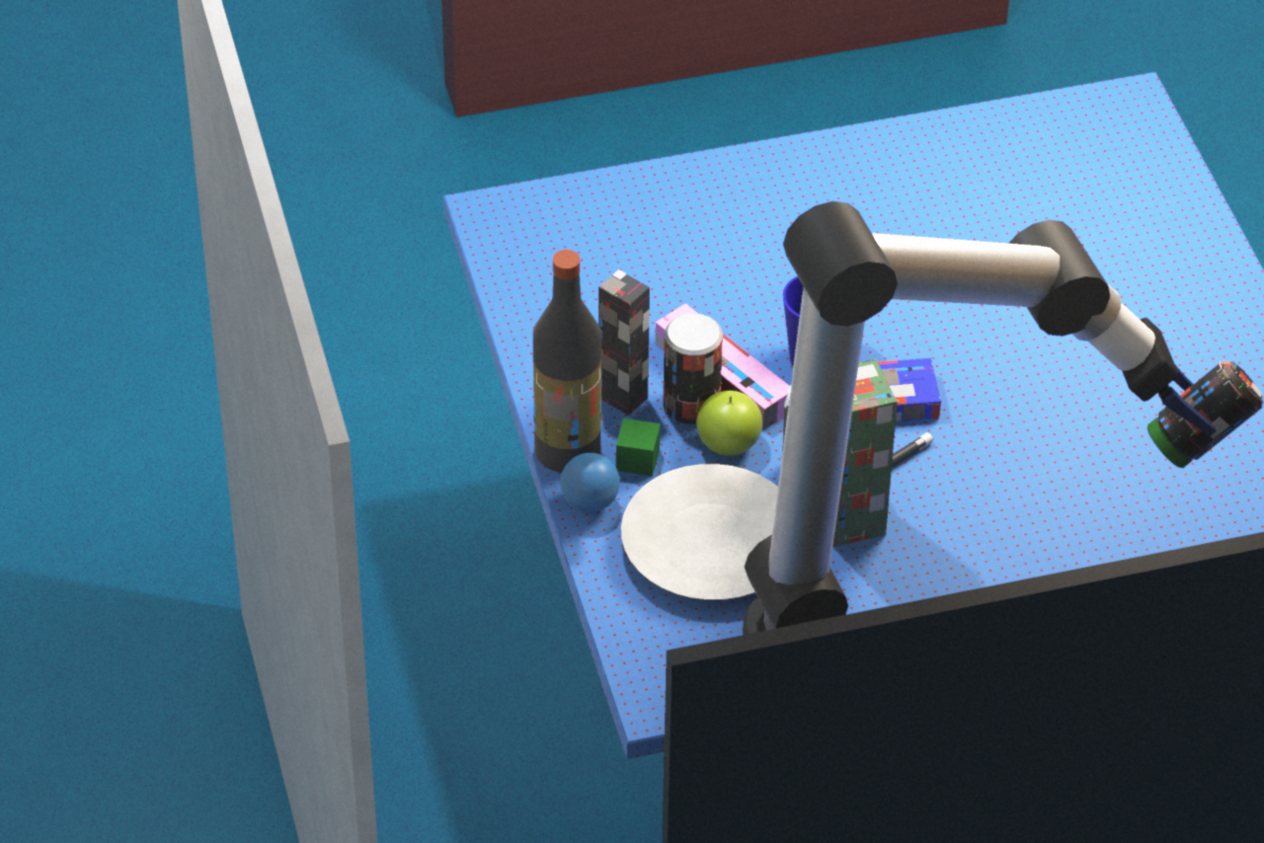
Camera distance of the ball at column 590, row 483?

It's 413 centimeters away.

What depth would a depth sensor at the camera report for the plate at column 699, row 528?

The depth is 415 centimeters.

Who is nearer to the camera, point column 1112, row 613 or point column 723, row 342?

The nearer one is point column 1112, row 613.

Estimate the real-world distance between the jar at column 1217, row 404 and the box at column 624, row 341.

67 centimeters or so.

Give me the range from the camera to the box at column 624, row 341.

Around 420 centimeters.

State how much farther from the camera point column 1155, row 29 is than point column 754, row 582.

Point column 1155, row 29 is farther by 188 centimeters.

